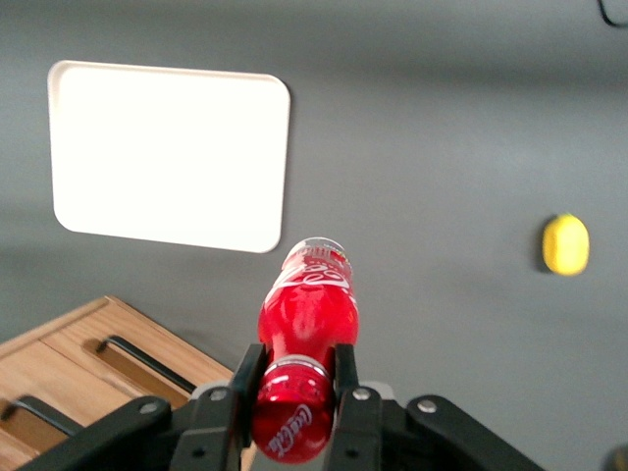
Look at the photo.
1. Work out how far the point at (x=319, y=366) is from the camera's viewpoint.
approx. 12.8 centimeters
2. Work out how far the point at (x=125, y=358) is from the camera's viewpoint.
approx. 52.7 centimeters
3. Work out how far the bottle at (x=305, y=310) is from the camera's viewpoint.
approx. 15.7 centimeters
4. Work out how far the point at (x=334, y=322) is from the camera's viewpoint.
approx. 15.6 centimeters
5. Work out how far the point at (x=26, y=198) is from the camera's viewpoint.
approx. 61.4 centimeters
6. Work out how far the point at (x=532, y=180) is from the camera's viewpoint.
approx. 54.7 centimeters
